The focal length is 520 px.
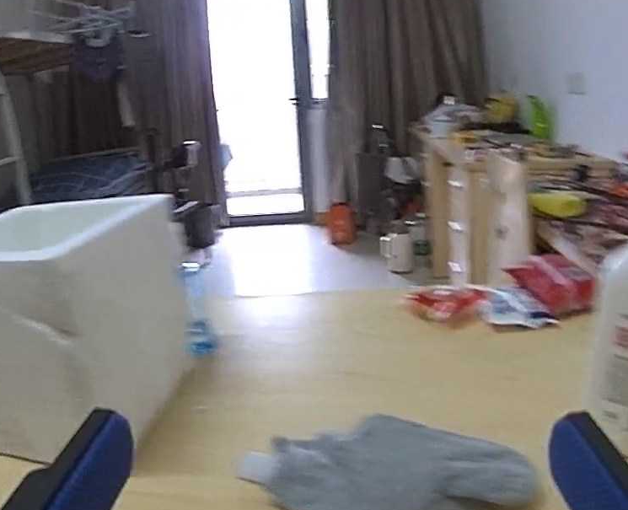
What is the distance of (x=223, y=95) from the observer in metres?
3.803

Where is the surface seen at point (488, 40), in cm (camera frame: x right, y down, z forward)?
(118.6, -149.2, 320.6)

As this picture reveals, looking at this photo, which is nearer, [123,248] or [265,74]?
[123,248]

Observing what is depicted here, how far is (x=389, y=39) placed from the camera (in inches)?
133.60

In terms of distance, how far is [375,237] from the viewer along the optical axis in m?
3.440

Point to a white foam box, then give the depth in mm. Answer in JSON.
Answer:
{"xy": [53, 326], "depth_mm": 282}

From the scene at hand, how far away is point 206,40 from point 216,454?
373.0 centimetres

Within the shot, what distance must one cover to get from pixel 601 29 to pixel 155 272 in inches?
71.79

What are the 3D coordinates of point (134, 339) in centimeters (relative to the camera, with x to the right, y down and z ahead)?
(-13.1, 6.0, 35.6)

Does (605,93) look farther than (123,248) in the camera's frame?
Yes

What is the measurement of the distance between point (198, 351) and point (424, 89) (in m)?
3.360

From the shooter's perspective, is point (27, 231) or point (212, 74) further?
point (212, 74)

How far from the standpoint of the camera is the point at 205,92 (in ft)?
12.002

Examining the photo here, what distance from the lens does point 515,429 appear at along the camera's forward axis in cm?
33.4

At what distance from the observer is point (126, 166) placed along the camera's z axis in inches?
136.42

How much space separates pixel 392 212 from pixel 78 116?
2.594 metres

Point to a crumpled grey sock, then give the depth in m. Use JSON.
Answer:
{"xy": [407, 478], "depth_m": 0.262}

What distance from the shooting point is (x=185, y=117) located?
3699 millimetres

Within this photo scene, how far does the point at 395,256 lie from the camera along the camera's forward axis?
2777 millimetres
